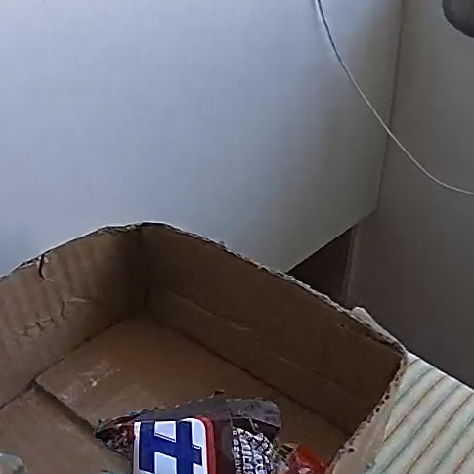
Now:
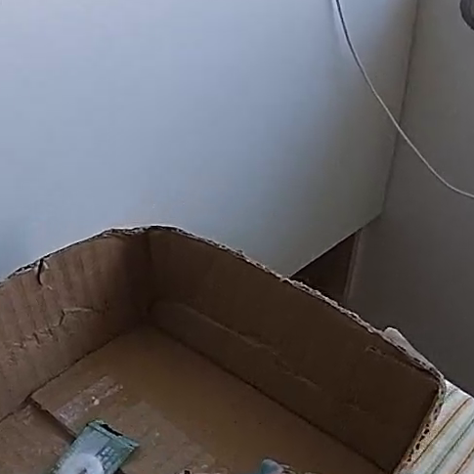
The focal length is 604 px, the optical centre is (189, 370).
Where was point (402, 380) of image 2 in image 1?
[368, 355]
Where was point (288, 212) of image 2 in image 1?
[280, 209]
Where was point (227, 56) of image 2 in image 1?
[214, 63]
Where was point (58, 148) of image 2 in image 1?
[56, 153]
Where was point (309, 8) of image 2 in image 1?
[292, 14]
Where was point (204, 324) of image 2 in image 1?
[193, 312]
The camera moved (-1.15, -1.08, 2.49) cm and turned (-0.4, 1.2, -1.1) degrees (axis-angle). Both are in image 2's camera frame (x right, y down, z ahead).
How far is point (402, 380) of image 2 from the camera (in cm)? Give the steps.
Match in image 1: (368, 355)
Lens distortion: too large to triangulate
Estimated depth ≈ 22.3 cm
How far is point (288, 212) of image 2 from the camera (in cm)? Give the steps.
Match in image 1: (280, 209)
Lens distortion: too large to triangulate
Estimated depth ≈ 51.5 cm
